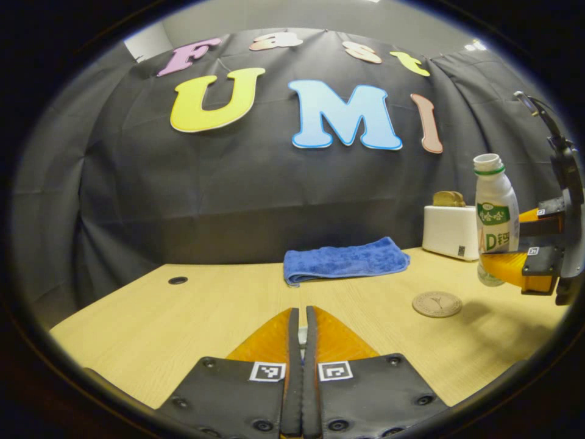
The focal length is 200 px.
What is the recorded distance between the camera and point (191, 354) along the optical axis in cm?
17.9

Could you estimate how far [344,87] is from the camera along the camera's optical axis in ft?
1.95

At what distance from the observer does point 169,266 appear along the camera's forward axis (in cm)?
58.9

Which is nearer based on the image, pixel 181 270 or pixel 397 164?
pixel 181 270

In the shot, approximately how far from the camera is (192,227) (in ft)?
1.91

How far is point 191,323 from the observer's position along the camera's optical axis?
0.862 feet

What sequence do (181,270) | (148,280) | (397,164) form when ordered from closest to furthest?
(148,280) → (181,270) → (397,164)

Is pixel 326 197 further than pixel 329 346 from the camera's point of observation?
Yes

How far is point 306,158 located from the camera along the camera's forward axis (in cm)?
59.4

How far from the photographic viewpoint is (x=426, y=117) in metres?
0.60

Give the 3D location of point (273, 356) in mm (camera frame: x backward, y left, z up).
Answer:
(-72, 10, -76)

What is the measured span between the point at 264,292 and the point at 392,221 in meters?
0.51

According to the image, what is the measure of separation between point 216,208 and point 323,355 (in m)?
0.58

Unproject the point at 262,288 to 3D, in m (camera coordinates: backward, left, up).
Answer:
(-0.439, 0.074, -0.190)

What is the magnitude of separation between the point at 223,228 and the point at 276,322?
0.53m

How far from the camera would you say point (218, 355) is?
187 millimetres

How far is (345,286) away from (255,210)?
1.195 feet

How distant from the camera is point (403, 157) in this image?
2.000ft

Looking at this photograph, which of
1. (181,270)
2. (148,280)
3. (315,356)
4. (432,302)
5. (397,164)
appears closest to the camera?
(315,356)

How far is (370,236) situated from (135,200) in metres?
0.86

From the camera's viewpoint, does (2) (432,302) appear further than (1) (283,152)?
No

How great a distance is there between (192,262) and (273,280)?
328mm

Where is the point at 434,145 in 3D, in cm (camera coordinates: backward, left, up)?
(-60.7, -60.6, 36.7)
